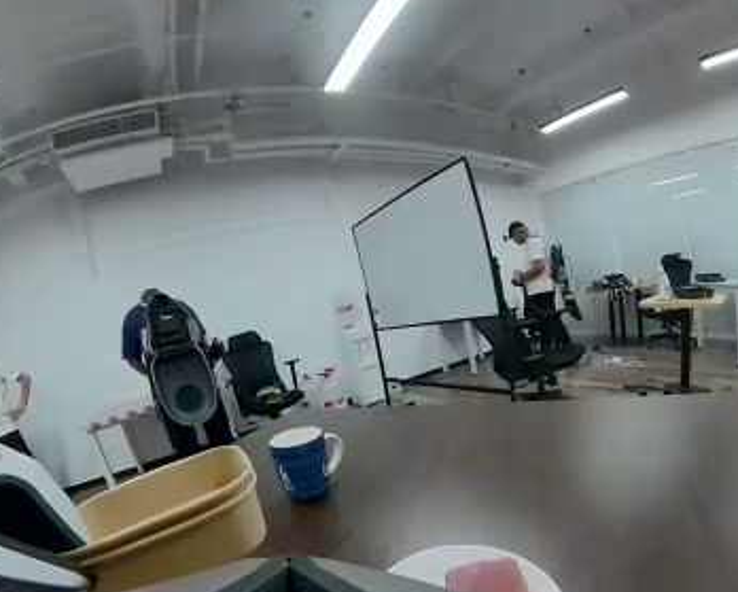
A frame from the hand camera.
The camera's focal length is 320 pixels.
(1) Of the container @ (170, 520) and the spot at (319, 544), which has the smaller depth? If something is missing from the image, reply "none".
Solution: container @ (170, 520)
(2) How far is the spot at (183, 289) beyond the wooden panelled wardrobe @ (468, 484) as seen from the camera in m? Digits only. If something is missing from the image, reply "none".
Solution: none
